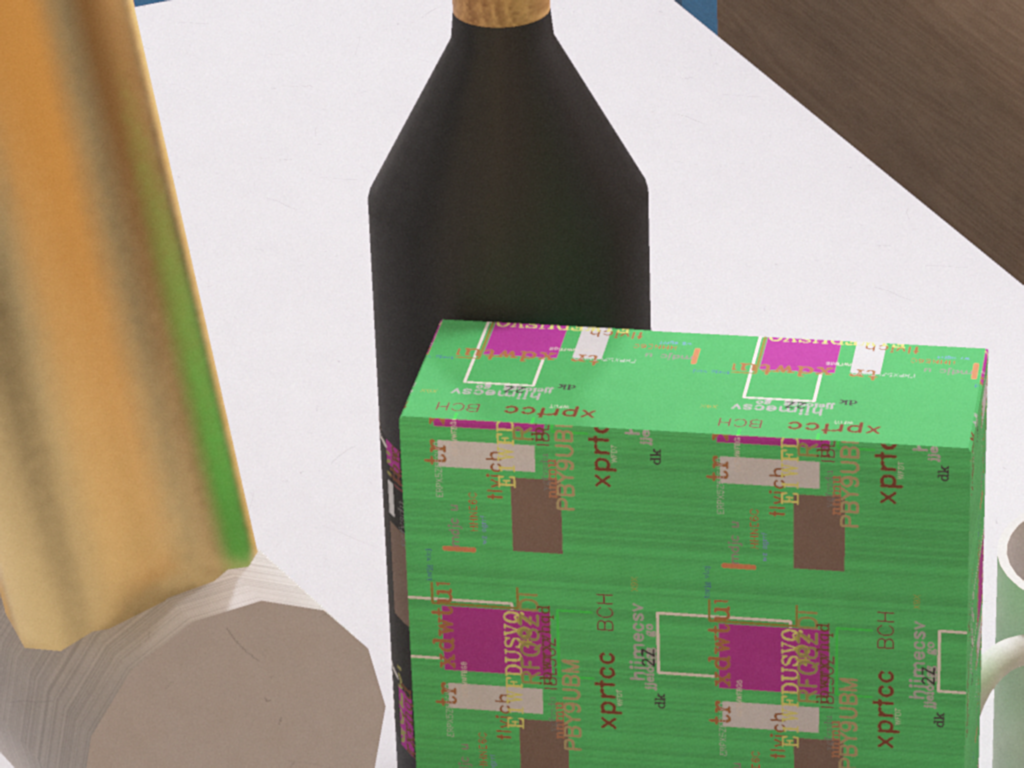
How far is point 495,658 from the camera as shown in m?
1.286

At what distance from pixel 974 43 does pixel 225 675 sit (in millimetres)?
905

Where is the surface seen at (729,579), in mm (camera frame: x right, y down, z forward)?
(64, 57, 1259)

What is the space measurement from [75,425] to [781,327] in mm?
692

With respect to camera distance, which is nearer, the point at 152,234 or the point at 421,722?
the point at 152,234

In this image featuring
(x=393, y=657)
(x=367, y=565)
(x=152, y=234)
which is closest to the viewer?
(x=152, y=234)

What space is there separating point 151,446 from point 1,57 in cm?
12.1

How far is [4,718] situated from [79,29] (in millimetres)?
214

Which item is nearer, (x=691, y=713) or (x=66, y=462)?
(x=66, y=462)

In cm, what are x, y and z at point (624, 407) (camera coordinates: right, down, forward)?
(3.3, 0.7, 125.4)

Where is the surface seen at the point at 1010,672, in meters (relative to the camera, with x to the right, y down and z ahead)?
(0.161, 0.093, 1.388)

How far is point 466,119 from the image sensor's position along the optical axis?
1.304 m

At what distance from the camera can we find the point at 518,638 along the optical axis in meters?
1.281

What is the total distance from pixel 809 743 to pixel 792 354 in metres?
0.116

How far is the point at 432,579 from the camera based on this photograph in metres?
1.277

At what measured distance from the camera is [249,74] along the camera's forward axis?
2.010 meters

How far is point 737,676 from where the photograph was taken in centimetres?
127.4

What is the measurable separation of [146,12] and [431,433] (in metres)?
0.864

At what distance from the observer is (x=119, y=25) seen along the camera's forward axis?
107.4 cm

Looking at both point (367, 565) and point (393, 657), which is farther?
point (367, 565)

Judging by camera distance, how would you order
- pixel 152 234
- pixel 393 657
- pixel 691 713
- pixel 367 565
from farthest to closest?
1. pixel 367 565
2. pixel 393 657
3. pixel 691 713
4. pixel 152 234

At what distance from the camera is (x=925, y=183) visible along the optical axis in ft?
6.714

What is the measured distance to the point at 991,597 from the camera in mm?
1566
